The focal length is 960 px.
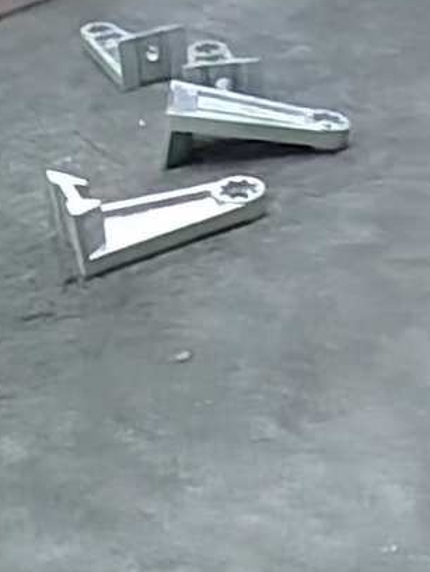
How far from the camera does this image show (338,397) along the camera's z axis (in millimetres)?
332

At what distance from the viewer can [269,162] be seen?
488mm

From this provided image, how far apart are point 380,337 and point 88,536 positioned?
137 mm

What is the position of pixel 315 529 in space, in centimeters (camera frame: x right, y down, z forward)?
(3.0, 7.3, 28.3)

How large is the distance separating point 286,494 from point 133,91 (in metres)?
0.346

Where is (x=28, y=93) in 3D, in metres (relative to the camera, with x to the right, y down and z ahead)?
(-0.112, -0.116, 0.580)

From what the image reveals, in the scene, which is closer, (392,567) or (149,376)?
(392,567)

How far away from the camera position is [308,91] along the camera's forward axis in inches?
22.02

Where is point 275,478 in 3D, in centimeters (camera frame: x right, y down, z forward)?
(1.9, 6.1, 30.1)

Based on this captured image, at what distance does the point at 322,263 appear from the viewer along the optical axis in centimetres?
40.7

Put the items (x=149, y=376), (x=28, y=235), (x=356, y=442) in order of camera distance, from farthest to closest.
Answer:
(x=28, y=235) → (x=149, y=376) → (x=356, y=442)

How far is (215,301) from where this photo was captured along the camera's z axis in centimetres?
38.8

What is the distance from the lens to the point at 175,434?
0.321 m

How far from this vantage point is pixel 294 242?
42.2 centimetres

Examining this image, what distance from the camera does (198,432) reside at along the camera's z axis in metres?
0.321

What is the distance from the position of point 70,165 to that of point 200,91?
78 mm

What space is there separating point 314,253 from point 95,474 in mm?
154

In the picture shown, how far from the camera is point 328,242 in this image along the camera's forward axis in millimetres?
422

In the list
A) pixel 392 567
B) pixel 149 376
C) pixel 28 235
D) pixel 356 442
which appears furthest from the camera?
pixel 28 235

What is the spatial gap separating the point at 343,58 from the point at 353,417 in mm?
341

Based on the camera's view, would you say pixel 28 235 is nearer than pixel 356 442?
No

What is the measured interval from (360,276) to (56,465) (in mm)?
156
